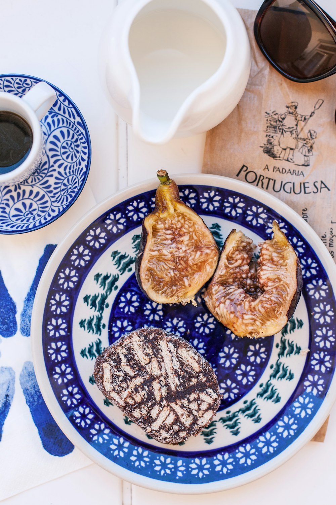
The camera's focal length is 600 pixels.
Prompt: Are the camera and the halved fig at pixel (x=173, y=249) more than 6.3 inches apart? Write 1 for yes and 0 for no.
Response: 1

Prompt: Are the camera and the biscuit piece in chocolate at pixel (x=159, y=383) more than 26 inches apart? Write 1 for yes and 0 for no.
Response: 0

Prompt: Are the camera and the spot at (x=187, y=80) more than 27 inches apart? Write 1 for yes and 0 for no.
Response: 0

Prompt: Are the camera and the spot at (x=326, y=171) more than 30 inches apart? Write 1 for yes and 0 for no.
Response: 0

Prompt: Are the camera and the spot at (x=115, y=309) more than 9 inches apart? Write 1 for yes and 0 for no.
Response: 1

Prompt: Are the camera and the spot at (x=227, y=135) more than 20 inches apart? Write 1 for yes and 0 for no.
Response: 0

